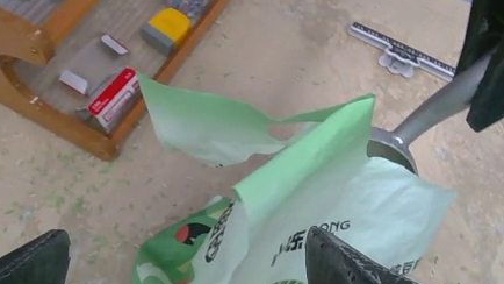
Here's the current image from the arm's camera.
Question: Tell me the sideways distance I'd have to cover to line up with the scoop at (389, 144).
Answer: right by 5 in

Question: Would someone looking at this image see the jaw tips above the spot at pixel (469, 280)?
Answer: yes

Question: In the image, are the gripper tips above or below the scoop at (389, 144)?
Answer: below

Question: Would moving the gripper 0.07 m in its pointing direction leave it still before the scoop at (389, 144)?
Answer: yes

